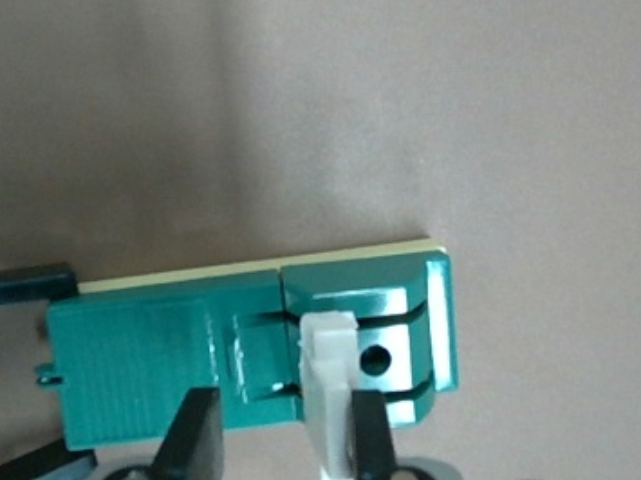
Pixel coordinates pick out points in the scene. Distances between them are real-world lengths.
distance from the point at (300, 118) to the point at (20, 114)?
Approximately 89 mm.
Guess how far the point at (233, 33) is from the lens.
Roughly 222 mm from the viewpoint.
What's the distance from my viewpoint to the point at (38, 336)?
About 230 mm.
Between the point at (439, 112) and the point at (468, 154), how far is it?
Somewhere around 17 mm.
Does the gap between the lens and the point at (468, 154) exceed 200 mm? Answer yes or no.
Yes
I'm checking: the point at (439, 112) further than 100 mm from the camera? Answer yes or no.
Yes
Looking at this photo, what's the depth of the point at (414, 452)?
Looks like 252 mm.
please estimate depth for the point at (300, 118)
Estimated at 229 mm.
